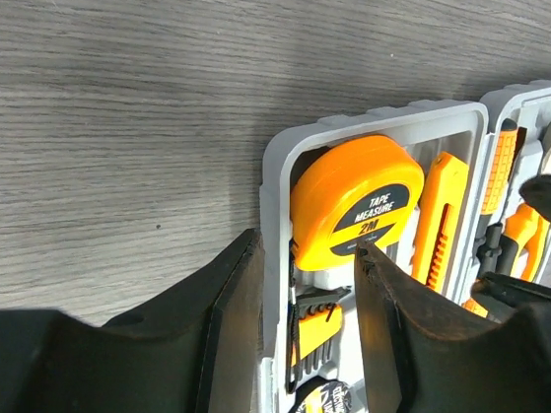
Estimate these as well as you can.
Straight-line distance from the fingertips of the gripper to the tape measure near (355, 194): at most 0.05 m? (Y/N)
Y
right or left: gripper position relative to the case near (434, 127) in the photo?
left
Measured from the camera's view, what's the offset of the case near (434, 127) from the tool kit near (398, 178) in left/right, up/down and forward/back? Give it in m. Round it.
0.02 m right; 0.02 m up; 0.03 m forward
